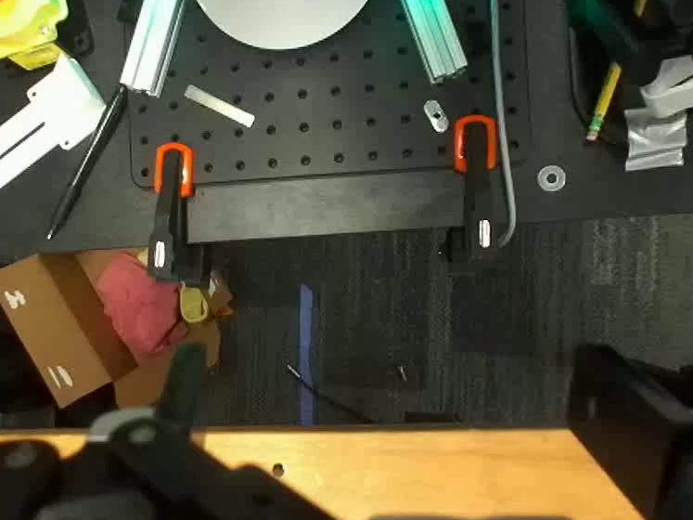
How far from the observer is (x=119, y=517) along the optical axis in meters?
0.108

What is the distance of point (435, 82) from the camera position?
1.674 ft

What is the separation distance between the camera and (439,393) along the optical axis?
138.2 cm

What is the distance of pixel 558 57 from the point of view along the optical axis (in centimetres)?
51.8

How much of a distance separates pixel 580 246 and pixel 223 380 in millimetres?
756

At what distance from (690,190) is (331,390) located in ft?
3.151

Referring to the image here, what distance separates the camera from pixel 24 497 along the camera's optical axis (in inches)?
3.63

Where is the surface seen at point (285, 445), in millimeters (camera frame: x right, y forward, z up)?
(-42, 461, -127)

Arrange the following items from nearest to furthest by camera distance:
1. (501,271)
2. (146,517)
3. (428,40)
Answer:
(146,517), (428,40), (501,271)

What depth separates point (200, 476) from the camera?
9.6 centimetres

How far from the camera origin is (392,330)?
1.385 m

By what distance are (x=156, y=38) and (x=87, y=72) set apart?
7.0cm

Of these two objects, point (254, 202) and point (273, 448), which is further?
point (254, 202)

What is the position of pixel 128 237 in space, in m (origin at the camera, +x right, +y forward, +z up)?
(-0.175, 0.531, 0.018)

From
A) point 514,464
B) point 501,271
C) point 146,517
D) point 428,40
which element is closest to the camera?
point 146,517

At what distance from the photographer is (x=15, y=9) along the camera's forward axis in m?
0.472

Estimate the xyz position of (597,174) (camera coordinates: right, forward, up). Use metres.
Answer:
(0.179, 0.519, 0.062)

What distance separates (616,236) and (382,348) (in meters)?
0.496

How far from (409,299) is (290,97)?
0.907 m

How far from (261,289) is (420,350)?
344mm

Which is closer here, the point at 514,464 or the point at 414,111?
the point at 514,464

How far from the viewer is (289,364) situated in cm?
138.8

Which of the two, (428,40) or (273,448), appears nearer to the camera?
(273,448)
